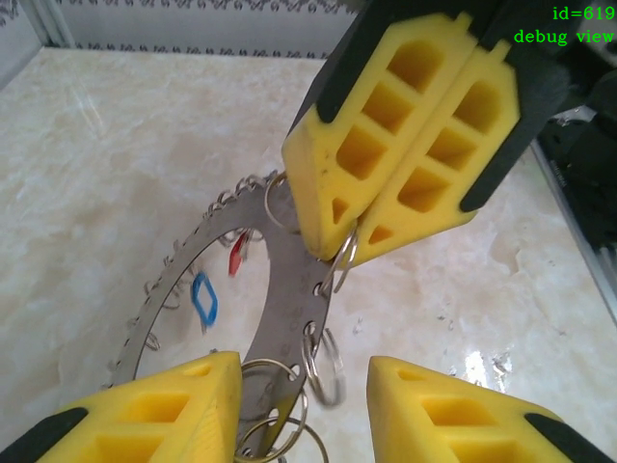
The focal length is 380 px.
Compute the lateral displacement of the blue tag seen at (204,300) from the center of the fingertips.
left by 3.4 inches
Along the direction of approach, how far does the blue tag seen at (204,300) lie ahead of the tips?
7.8 inches
